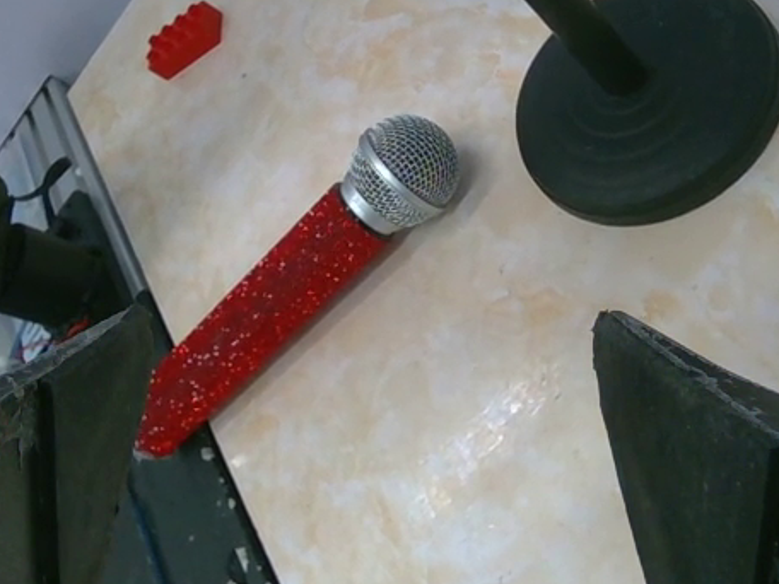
> How much more forward travel do the fingers need to be level with the round-based stand at (651,93)? A rough figure will do.
About 14 cm
> With respect to the gripper, is the round-based stand at (651,93) located on the left or on the right?
Right
